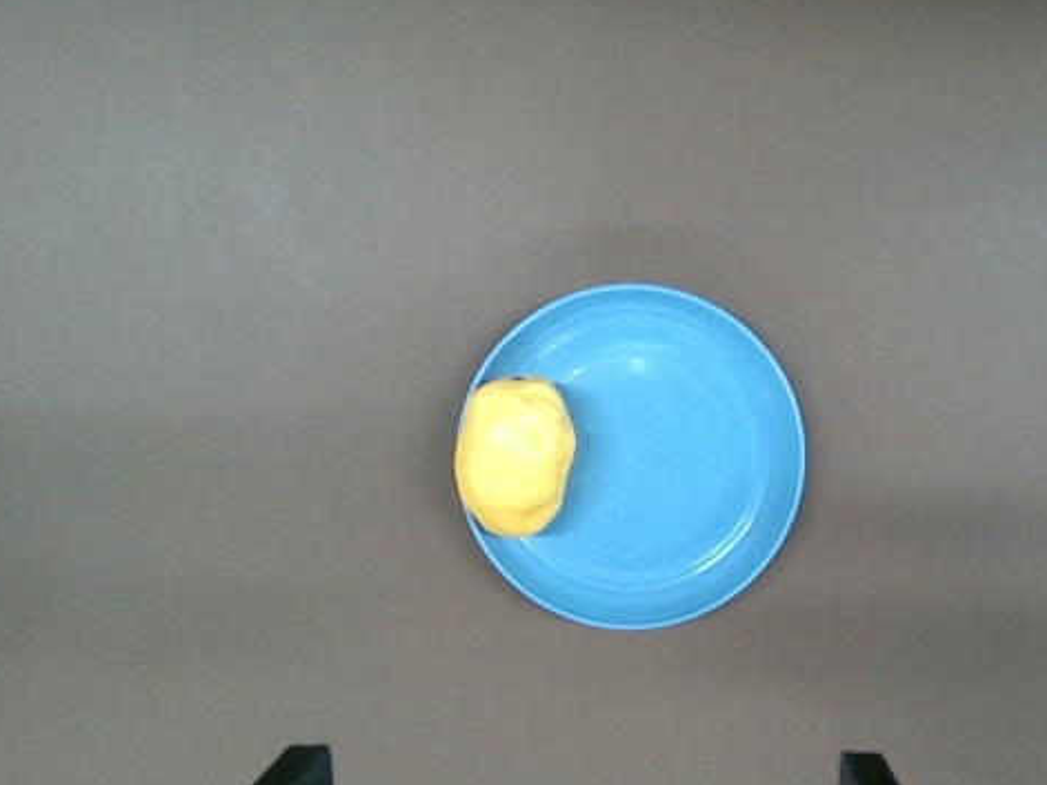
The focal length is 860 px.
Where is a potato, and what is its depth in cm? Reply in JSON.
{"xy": [516, 456], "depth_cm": 45.2}
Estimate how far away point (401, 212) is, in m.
0.485
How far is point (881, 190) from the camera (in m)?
0.486
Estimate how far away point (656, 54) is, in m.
0.475
